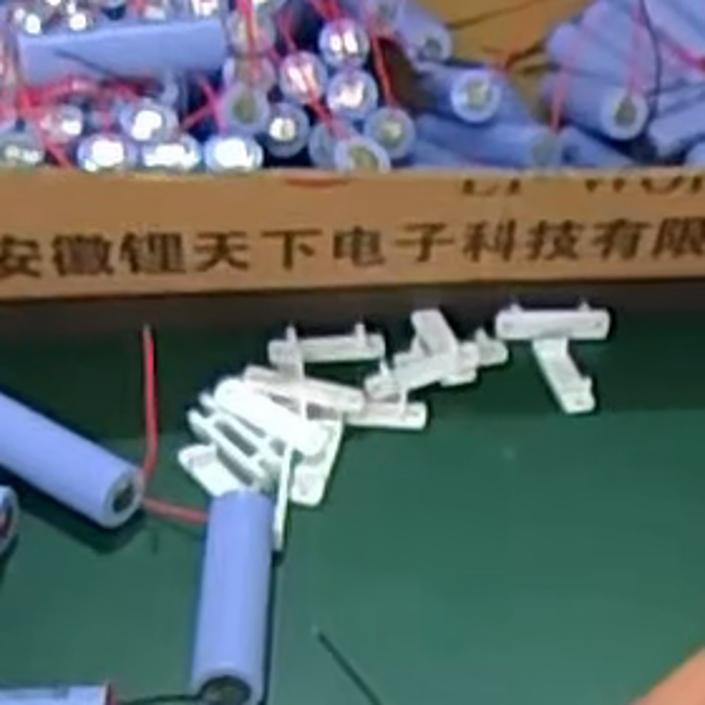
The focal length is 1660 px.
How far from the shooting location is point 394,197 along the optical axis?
1.653 ft

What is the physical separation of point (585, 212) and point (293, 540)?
5.46 inches

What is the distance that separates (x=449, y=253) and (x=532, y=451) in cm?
7.0

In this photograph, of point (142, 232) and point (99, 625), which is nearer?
point (99, 625)

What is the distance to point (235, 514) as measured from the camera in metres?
0.457

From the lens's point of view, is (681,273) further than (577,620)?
Yes

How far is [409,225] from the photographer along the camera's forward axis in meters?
0.514

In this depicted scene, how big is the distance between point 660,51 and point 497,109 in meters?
0.080

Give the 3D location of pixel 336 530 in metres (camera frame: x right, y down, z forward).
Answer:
(-0.004, 0.050, 0.475)

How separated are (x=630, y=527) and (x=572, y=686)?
2.38 inches

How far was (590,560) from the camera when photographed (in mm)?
484

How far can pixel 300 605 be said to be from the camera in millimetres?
455

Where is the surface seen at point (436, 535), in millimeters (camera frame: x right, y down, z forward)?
(24, 52, 477)

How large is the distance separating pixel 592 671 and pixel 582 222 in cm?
14.2

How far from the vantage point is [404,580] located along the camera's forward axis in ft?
1.522

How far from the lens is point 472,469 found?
0.496m

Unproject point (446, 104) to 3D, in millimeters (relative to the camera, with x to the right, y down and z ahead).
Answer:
(34, -90, 601)

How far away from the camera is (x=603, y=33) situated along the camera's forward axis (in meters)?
0.637

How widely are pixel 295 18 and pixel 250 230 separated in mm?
109

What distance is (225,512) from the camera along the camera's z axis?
45.8 centimetres
